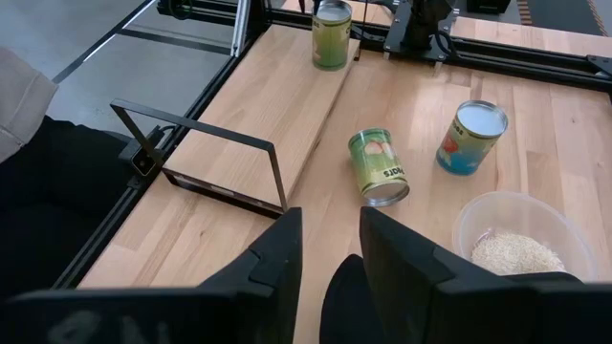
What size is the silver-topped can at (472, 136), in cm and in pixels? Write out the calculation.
Physical size ≈ 11.3 cm
Edges: (454, 173), (489, 103)
Apparent size = √((489 - 454)² + (173 - 103)²) = 78 px
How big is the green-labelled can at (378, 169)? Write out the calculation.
Physical size ≈ 11.6 cm
Edges: (367, 129), (388, 204)
Apparent size = √((388 - 367)² + (204 - 129)²) = 78 px
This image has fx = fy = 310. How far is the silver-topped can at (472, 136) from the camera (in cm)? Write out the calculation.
Distance = focal length · physical size / apparent size = 310 · 11.3 / 78 = 44.9 cm
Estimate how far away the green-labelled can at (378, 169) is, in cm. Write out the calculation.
Distance = focal length · physical size / apparent size = 310 · 11.6 / 78 = 46.1 cm
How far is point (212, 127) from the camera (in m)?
0.319
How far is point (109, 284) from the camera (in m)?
0.409
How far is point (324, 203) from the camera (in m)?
0.468
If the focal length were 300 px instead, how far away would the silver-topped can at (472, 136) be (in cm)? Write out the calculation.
Distance = focal length · physical size / apparent size = 300 · 11.3 / 78 = 43.5 cm
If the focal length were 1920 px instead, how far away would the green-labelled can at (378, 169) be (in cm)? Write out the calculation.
Distance = focal length · physical size / apparent size = 1920 · 11.6 / 78 = 285.5 cm
